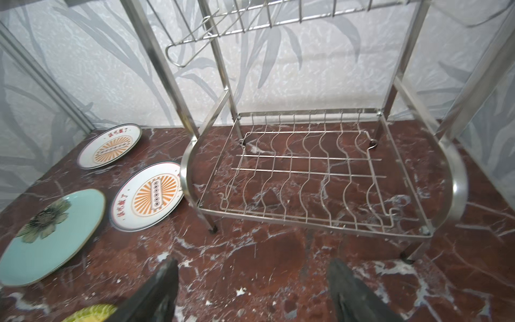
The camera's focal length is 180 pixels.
[request] With 20 inches more along my pointing direction, would I still be short of the dish rack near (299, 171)?
[reply] Nope
[request] Is the dish rack on the gripper's right or left side? Tell me briefly.
[reply] Right.
